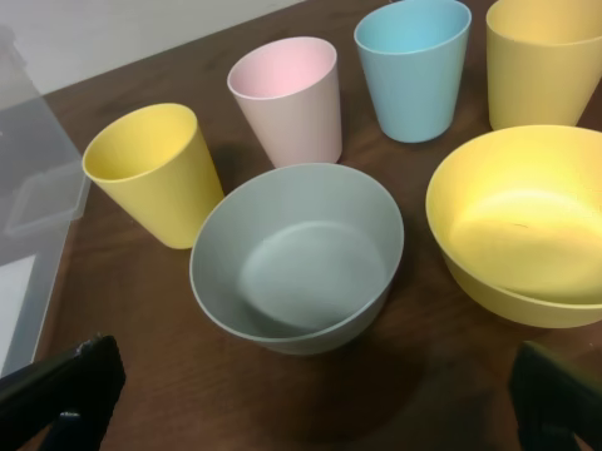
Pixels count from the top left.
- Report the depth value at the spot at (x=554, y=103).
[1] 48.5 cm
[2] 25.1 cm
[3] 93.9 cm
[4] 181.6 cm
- 2
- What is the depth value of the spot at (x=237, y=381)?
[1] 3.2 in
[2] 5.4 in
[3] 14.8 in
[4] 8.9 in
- 4
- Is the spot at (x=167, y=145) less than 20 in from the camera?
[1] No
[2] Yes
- 2
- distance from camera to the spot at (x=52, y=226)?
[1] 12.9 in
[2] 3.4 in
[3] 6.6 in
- 1
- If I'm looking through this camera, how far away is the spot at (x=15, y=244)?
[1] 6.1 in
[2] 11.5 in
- 2
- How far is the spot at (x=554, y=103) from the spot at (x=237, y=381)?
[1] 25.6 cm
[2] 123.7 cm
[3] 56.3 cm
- 1
